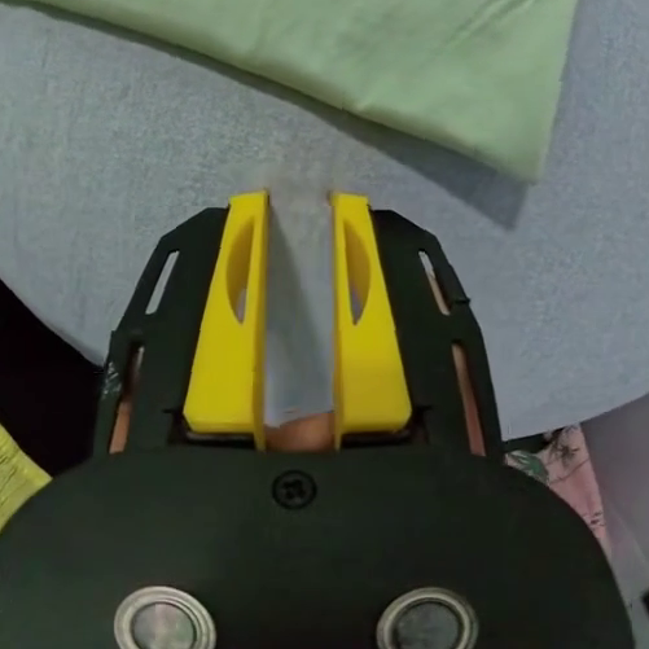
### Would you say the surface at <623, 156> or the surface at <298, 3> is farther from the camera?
surface at <623, 156>

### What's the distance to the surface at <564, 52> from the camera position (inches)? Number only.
5

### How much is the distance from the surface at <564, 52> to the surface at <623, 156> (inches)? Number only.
4

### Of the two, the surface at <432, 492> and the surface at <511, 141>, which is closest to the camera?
surface at <432, 492>

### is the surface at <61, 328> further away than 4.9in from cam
yes

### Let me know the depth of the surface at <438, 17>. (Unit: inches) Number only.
5

